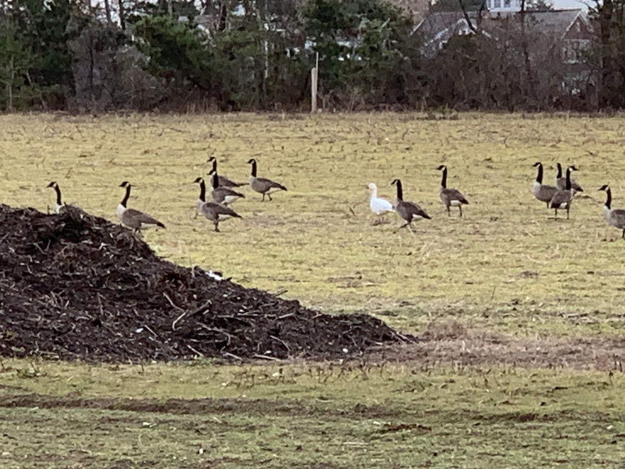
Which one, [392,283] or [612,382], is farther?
[392,283]

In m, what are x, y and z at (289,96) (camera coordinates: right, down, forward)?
(-1.12, -6.80, 60.96)

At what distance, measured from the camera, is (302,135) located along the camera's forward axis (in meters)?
40.0

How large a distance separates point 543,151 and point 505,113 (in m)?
16.5

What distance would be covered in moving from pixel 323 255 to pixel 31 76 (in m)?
48.7

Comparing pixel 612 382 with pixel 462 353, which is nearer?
pixel 612 382

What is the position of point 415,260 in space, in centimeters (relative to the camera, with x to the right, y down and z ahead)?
(154, 38, 1850)

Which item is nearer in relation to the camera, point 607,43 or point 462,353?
point 462,353

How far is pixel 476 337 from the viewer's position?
38.1 feet

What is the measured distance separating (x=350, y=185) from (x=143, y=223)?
9.56m

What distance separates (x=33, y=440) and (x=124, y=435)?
20.4 inches

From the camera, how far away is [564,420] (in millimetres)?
7531

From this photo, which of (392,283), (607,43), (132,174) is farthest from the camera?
(607,43)

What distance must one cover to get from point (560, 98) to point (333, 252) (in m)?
39.9

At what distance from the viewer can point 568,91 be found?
57.6 metres

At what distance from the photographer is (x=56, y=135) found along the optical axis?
40852 millimetres

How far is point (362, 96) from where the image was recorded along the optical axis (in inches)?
2287

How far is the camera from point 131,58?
211 feet

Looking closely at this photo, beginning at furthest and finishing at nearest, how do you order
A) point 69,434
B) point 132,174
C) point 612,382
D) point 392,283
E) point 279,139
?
1. point 279,139
2. point 132,174
3. point 392,283
4. point 612,382
5. point 69,434

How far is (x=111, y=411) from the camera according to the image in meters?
7.96

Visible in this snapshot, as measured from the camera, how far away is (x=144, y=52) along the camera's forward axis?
60601 mm

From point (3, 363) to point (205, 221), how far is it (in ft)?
47.4

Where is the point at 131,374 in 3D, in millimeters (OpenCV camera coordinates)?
(-1348, 1046, 9242)
